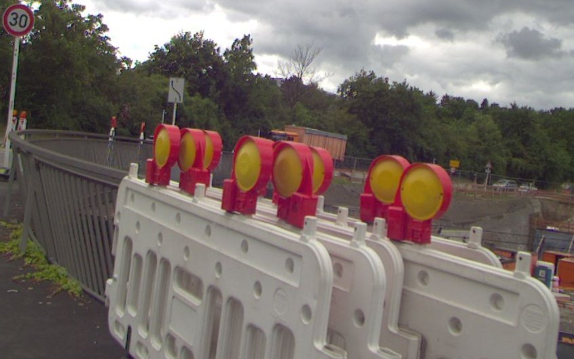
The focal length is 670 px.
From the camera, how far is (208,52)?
6181 centimetres

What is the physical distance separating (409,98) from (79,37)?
44.4 m

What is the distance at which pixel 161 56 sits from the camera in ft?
204

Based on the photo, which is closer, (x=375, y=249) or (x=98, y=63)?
(x=375, y=249)

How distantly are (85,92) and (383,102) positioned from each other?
41657mm

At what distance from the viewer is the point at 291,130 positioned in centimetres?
6139

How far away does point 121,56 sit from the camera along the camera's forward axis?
4989cm

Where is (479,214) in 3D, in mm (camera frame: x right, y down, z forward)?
(16890, 2892, 59551)

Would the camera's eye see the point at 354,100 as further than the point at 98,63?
Yes

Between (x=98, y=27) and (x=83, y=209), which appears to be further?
(x=98, y=27)

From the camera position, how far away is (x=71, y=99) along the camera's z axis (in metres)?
43.6

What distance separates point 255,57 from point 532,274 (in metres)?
34.9

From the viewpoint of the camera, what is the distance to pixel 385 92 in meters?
79.0

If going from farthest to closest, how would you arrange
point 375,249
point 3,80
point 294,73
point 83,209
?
point 294,73 → point 3,80 → point 375,249 → point 83,209

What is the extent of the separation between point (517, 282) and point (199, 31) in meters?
35.4

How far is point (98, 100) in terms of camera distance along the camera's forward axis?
148ft

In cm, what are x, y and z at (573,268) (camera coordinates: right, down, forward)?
(2379, 704, 5671)

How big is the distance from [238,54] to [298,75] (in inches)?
333

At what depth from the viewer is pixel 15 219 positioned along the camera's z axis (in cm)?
814

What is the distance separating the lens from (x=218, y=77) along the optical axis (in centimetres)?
6182

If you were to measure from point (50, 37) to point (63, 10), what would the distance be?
16.7ft

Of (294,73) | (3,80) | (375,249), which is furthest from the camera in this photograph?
(294,73)

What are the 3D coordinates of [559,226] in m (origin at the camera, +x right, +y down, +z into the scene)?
(28.18, 4.52, 70.43)
